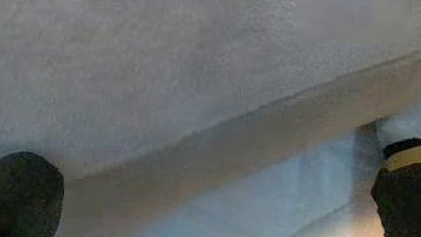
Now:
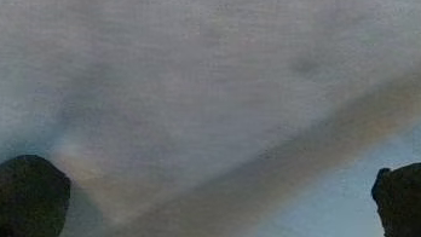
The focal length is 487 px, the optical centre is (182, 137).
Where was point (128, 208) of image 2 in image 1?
hidden
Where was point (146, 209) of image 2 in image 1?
hidden
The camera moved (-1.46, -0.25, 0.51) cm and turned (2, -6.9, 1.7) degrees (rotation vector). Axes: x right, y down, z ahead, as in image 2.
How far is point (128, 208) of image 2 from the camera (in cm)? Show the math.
Same point in image 1: hidden, so can't triangulate
Depth ≈ 11.2 cm
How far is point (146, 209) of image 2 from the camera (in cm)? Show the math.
Same point in image 1: hidden, so can't triangulate
Depth ≈ 11.4 cm
